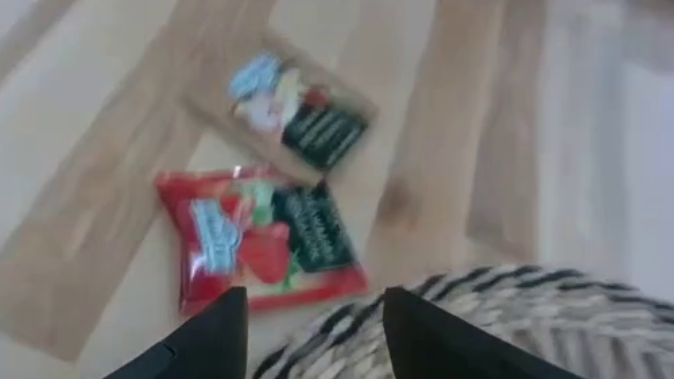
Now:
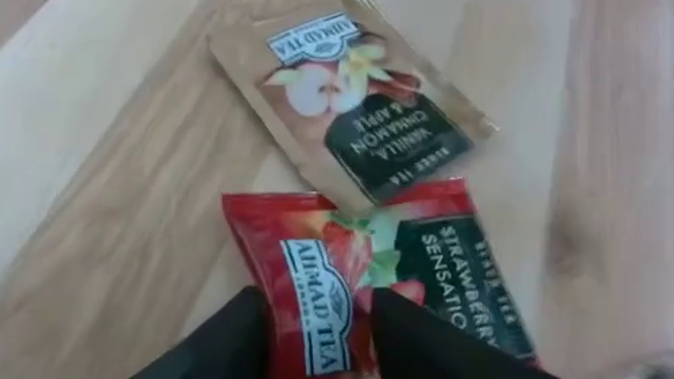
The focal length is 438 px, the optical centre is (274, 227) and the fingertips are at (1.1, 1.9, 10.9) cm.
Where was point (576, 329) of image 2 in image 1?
[390, 255]
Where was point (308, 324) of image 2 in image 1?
[206, 243]
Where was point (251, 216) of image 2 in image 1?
[175, 185]
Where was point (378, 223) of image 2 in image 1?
[260, 188]
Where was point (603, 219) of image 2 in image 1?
[423, 185]
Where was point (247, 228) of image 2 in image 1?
[172, 192]
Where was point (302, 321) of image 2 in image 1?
[203, 242]
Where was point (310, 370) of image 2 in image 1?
[208, 266]
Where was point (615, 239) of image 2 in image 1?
[427, 200]
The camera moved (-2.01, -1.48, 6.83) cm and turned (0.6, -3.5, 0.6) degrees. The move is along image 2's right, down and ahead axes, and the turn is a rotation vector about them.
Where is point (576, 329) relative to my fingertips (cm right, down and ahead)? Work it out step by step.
Same point in image 1: (390, 255)
Lens distortion: small
Without the rotation = (390, 255) rotated by (-0.6, 3.5, -0.6) degrees = (420, 259)
Parallax in x = 420 − 576 = -156 px
Pixels from centre = 420 − 274 = 146 px
Depth = (focal length × move right − pixels from centre × move ahead) / parallax = (438 × (-2.01) − 146 × 6.83) / (-156) = (-880.38 − 997.18) / (-156) = -1877.56 / (-156) = 12.0 cm
Right of the camera ≈ 8.4 cm
Down from the camera ≈ 2.9 cm
From the fingertips = (right, down, depth) − fingertips = (8.4, 2.9, 12.0) − (1.1, 1.9, 10.9) = (7.3, 1.0, 1.1) cm
Would the fingertips close on that exact spot? no
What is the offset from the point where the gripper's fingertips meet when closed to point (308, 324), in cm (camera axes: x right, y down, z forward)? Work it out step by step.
Same point in image 1: (206, 243)
Lens distortion: small
Without the rotation = (206, 243) rotated by (-0.6, 3.5, -0.6) degrees = (233, 248)
Parallax in y = 248 − 324 = -76 px
Pixels from centre = 248 − 227 = 21 px
Depth = (focal length × move down − pixels from centre × move ahead) / parallax = (438 × (-1.48) − 21 × 6.83) / (-76) = (-648.24 − 143.43) / (-76) = -791.67 / (-76) = 10.4 cm
Right of the camera = (x − centre x) × depth / focal length = (308 − 274) × 10.4 / 438 = 0.8 cm
Down from the camera = (y − centre y) × depth / focal length = (324 − 227) × 10.4 / 438 = 2.3 cm
From the fingertips = (right, down, depth) − fingertips = (0.8, 2.3, 10.4) − (1.1, 1.9, 10.9) = (-0.3, 0.4, -0.5) cm
Would the fingertips close on that exact spot? yes
